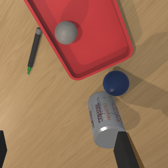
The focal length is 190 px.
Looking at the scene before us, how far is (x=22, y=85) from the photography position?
0.440 metres

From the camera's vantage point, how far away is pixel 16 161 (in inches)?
23.10

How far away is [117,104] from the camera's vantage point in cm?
49.4

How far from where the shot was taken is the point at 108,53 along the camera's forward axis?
0.413m

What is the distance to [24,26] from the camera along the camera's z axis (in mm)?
367

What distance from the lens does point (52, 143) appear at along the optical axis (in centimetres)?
55.4

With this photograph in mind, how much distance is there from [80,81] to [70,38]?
0.424 ft

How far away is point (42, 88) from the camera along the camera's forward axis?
1.472ft

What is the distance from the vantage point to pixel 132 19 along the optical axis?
381mm

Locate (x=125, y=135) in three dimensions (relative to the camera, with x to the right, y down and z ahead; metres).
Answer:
(0.028, 0.035, 0.134)

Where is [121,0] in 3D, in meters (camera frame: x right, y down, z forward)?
(0.068, -0.154, 0.361)

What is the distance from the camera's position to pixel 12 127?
509 millimetres

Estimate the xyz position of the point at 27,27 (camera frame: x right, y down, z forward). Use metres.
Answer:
(-0.112, -0.113, 0.369)

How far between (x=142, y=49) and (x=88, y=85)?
141 mm
